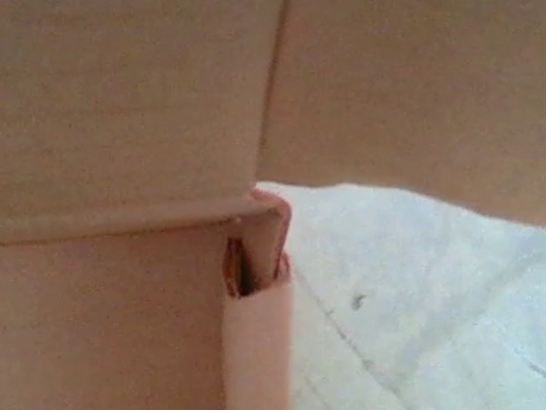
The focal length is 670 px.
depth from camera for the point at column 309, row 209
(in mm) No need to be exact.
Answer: 99 mm
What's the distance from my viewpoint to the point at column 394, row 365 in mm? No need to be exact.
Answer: 104 mm
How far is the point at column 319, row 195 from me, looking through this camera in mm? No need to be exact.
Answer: 99 mm
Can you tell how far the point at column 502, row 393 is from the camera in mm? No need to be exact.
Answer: 109 mm
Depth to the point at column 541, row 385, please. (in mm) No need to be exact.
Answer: 110 mm
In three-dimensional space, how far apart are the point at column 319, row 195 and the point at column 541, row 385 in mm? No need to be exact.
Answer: 50 mm
